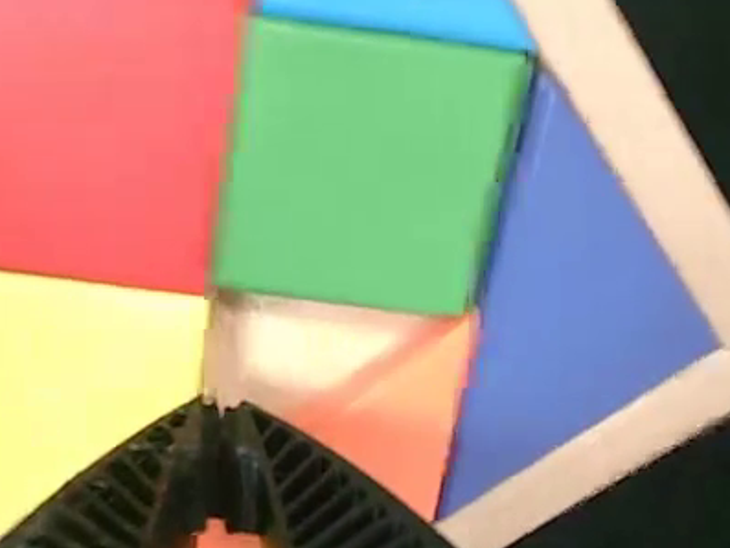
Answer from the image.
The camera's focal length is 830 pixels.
I'd like the distance from the camera to the green square at (x=366, y=166). Give it in meters. No need to be exact.

0.12 metres, roughly.

what depth is the spot at pixel (x=664, y=331) at
Give it in meters. No need to be exact.

Close to 0.13 metres.

Between the spot at pixel (x=241, y=341) and the spot at pixel (x=280, y=543), which is further from where the shot was taken?

The more distant is the spot at pixel (x=241, y=341).

